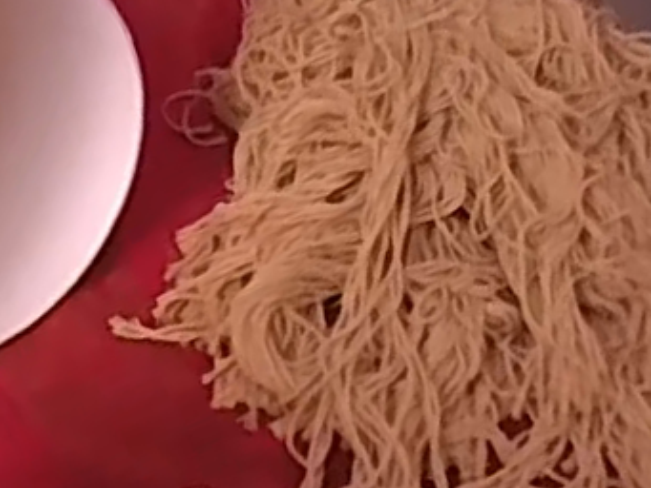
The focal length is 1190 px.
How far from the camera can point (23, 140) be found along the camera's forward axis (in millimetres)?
457

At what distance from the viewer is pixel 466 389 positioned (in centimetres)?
46.8

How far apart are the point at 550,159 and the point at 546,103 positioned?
28 millimetres

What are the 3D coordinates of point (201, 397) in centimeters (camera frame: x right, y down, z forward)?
(-4.9, 6.0, 46.7)

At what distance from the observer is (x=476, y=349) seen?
0.465 m

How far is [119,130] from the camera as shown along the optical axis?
1.574 feet

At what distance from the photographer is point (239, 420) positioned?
46.2cm

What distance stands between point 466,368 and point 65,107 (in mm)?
187

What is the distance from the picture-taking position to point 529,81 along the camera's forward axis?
51.4 centimetres

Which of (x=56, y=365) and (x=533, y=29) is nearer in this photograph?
(x=56, y=365)

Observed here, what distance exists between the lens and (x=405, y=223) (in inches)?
19.10

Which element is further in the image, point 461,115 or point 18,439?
point 461,115

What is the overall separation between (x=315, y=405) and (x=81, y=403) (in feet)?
0.301

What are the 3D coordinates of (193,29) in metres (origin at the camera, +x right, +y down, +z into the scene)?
(-0.074, -0.120, 0.662)

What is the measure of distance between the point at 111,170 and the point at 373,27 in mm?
137

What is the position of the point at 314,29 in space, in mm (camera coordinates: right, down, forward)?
(-5, -97, 538)

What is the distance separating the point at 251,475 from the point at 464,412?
8.7cm

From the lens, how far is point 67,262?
1.589 feet

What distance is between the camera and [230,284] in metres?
0.492

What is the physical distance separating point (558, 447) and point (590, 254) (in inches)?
3.12
